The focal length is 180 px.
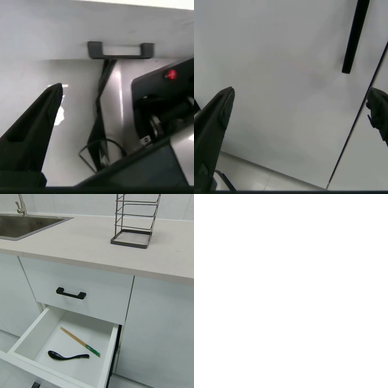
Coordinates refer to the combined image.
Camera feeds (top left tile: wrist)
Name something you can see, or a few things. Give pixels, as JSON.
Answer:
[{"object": "black handle", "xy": [120, 49]}]

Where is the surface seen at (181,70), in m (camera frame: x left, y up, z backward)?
(-0.260, 0.082, -0.512)

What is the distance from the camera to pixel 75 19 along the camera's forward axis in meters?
0.200

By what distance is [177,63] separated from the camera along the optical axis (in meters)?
0.503

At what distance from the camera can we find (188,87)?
1.720 feet

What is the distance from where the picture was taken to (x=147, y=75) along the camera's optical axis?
492 millimetres

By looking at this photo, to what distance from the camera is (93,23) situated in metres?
0.206

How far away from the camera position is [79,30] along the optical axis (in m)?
0.230

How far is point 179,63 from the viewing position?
0.505m

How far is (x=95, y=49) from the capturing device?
0.277 meters
